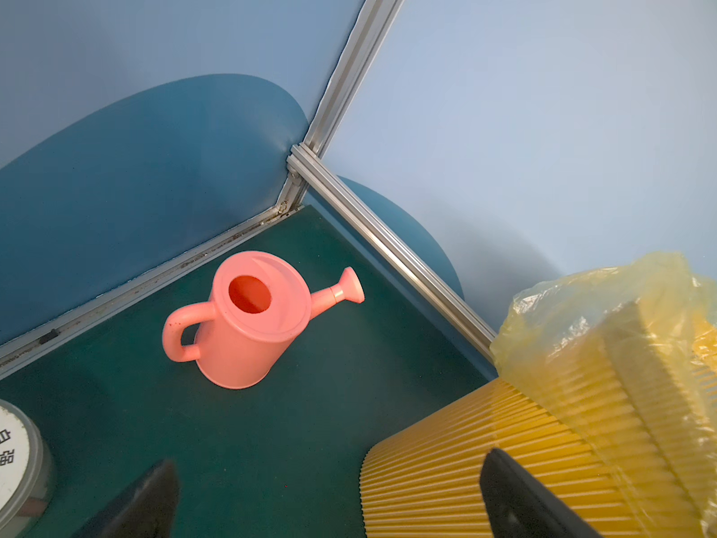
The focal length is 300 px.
(1) Give the 3D distance separating the bin at (552, 441) and the pink watering can at (250, 316). In centimeters, please. Number only.
Solution: 22.5
(2) Does the pink watering can at (250, 316) or the bin at (552, 441) sit farther from the camera?
Solution: pink watering can
(3) Estimate how far the surface at (538, 41) lies from the surface at (369, 335) in the physical scene. In centimeters, please. Number only.
Solution: 38.7
(4) Hey, which is nearer the camera, the surface at (538, 41) or the surface at (172, 495)?
Solution: surface at (172, 495)
